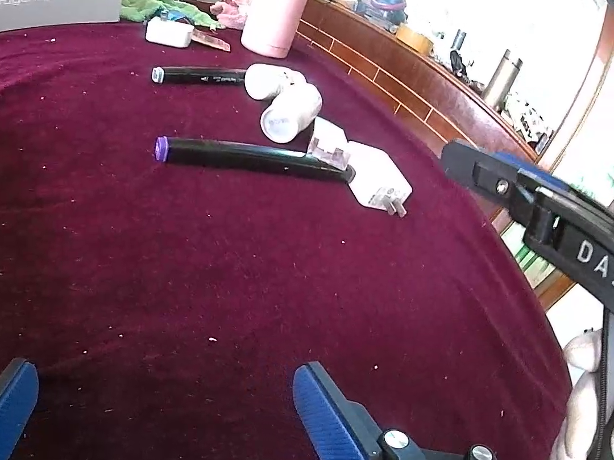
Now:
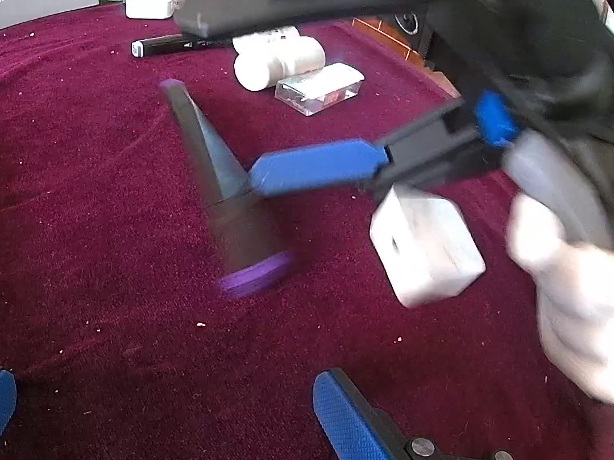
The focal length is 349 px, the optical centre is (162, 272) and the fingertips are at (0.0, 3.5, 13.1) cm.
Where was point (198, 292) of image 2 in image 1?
[211, 311]
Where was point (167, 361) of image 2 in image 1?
[183, 369]
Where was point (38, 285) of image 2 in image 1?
[63, 287]
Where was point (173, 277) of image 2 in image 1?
[190, 296]
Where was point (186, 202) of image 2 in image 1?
[202, 228]
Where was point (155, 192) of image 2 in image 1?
[175, 216]
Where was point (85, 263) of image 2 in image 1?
[110, 272]
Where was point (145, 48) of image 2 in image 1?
[165, 75]
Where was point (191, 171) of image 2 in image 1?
[207, 201]
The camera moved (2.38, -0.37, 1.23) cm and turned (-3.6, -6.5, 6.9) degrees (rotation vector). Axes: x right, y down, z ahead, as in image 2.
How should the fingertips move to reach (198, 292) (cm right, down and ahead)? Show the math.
Same point in image 1: (211, 311)
Lens distortion: small
Without the rotation = (211, 311) rotated by (3.6, 6.5, -6.9) degrees = (255, 281)
Shift in x = 255 − 198 = 57 px
Pixels from centre = 255 − 162 = 93 px
Depth = (focal length × move right − pixels from centre × move ahead) ÷ shift = (349 × 2.38 − 93 × 1.23) ÷ 57 = (830.62 − 114.39) ÷ 57 = 716.23 ÷ 57 = 12.6 cm
Right of the camera = (x − centre x) × depth ÷ focal length = (198 − 162) × 12.6 ÷ 349 = 1.3 cm
Down from the camera = (y − centre y) × depth ÷ focal length = (292 − 272) × 12.6 ÷ 349 = 0.7 cm
From the fingertips = (right, down, depth) − fingertips = (1.3, 0.7, 12.6) − (0.0, 3.5, 13.1) = (1.3, -2.8, -0.5) cm
Between the fingers? no
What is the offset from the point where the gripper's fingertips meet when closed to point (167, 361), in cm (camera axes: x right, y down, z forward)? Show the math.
Same point in image 1: (183, 369)
Lens distortion: small
Without the rotation = (183, 369) rotated by (3.6, 6.5, -6.9) degrees = (233, 341)
Shift in x = 233 − 167 = 66 px
Pixels from centre = 233 − 162 = 71 px
Depth = (focal length × move right − pixels from centre × move ahead) ÷ shift = (349 × 2.38 − 71 × 1.23) ÷ 66 = (830.62 − 87.33) ÷ 66 = 743.29 ÷ 66 = 11.3 cm
Right of the camera = (x − centre x) × depth ÷ focal length = (167 − 162) × 11.3 ÷ 349 = 0.2 cm
Down from the camera = (y − centre y) × depth ÷ focal length = (361 − 272) × 11.3 ÷ 349 = 2.9 cm
From the fingertips = (right, down, depth) − fingertips = (0.2, 2.9, 11.3) − (0.0, 3.5, 13.1) = (0.2, -0.6, -1.8) cm
Between the fingers? yes
